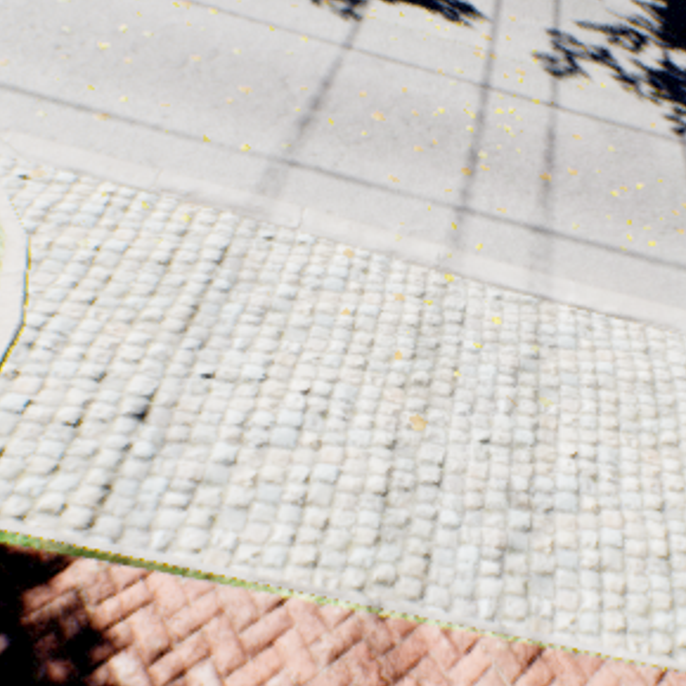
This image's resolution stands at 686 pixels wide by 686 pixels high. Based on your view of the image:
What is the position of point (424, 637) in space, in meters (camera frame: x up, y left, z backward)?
(-1.84, -0.53, -4.67)

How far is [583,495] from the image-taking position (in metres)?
5.48

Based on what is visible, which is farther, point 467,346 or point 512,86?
point 512,86

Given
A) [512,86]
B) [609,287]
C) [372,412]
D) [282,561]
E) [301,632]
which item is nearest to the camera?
[301,632]

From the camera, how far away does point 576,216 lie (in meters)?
7.92

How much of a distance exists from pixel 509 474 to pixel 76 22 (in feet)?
22.8

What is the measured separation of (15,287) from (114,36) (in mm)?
4039

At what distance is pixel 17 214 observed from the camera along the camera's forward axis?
6681 millimetres

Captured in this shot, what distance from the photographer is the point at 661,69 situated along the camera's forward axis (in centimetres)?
1079

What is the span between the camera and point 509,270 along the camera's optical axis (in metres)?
7.14

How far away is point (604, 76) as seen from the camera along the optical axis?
10.3 meters

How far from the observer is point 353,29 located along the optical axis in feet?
32.6

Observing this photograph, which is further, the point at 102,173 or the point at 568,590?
the point at 102,173

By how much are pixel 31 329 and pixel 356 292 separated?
2.48 meters

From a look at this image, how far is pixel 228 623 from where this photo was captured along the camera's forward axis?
4597 millimetres

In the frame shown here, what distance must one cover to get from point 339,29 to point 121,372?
6.11 meters

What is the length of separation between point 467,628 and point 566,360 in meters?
2.60

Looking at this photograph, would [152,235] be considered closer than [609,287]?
Yes

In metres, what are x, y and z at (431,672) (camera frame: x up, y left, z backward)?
(-1.99, -0.55, -4.50)

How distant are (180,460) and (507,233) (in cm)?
401

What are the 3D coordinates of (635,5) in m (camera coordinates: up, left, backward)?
(5.72, -4.99, -12.31)

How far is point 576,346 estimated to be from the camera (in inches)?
257

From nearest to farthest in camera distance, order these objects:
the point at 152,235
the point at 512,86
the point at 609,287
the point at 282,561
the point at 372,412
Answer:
the point at 282,561, the point at 372,412, the point at 152,235, the point at 609,287, the point at 512,86
